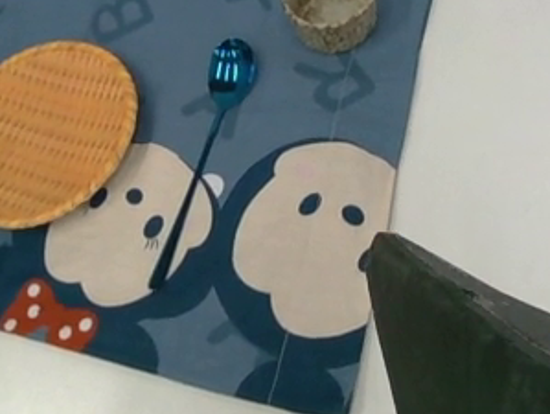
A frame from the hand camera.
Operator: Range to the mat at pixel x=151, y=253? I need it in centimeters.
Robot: 52.4 cm
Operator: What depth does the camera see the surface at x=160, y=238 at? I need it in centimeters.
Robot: 52.7 cm
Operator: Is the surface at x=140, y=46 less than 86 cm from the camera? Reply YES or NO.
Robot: YES
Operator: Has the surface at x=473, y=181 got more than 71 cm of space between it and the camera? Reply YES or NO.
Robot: NO
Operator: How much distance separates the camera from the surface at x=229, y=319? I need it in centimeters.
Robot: 48.9 cm
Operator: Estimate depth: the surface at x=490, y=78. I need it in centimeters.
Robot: 53.1 cm
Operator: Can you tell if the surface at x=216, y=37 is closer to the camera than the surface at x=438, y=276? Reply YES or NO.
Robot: NO
